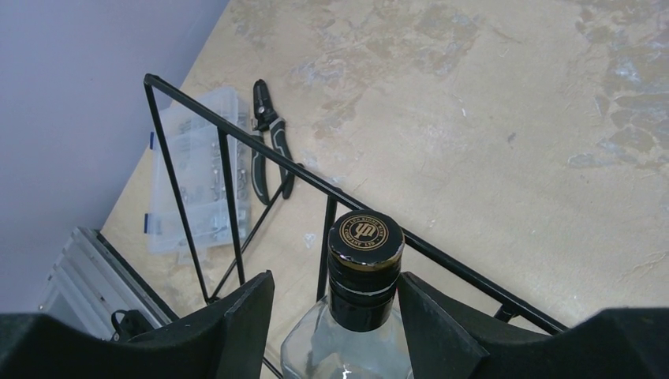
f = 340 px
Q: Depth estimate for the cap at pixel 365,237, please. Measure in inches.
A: About 5.0 inches
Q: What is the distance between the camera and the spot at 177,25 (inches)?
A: About 20.9 inches
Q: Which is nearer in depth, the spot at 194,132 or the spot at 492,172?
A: The spot at 492,172
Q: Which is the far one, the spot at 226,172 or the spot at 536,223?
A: The spot at 536,223
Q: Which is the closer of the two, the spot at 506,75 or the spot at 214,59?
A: The spot at 506,75
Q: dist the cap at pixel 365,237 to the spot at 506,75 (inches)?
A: About 11.8 inches
